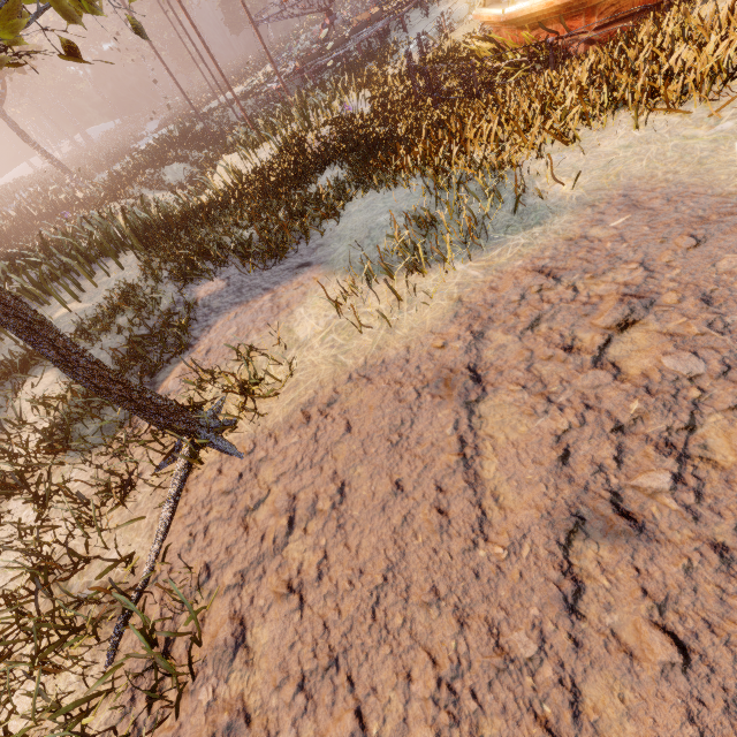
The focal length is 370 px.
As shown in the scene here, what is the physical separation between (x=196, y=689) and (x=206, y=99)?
1899 inches

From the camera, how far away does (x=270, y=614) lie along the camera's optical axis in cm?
240

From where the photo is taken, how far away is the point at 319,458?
3.05m

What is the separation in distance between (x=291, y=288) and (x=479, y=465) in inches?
142

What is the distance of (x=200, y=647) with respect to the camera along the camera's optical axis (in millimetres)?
2426

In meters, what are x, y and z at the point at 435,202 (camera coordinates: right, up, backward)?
(0.84, 2.08, -4.61)

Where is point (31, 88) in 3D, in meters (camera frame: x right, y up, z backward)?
(-52.90, 44.04, -57.88)

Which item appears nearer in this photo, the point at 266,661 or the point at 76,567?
the point at 266,661

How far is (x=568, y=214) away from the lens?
3.66 meters

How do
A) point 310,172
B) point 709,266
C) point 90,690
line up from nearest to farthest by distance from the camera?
point 90,690
point 709,266
point 310,172

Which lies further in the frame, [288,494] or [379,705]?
[288,494]

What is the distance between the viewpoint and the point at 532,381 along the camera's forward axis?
2.69 metres

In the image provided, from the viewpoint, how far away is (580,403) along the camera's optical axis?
2.44m

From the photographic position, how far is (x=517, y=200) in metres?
3.90

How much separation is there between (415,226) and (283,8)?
1108 inches

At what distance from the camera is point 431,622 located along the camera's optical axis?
79.9 inches

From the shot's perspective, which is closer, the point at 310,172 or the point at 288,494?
the point at 288,494

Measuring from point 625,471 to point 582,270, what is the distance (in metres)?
1.81

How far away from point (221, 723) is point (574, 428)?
2723 mm

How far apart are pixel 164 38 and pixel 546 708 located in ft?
362

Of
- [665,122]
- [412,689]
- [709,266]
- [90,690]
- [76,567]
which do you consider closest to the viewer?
[412,689]

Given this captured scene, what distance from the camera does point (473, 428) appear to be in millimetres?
2646

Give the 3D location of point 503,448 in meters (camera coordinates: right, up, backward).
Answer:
(0.91, -0.54, -2.47)
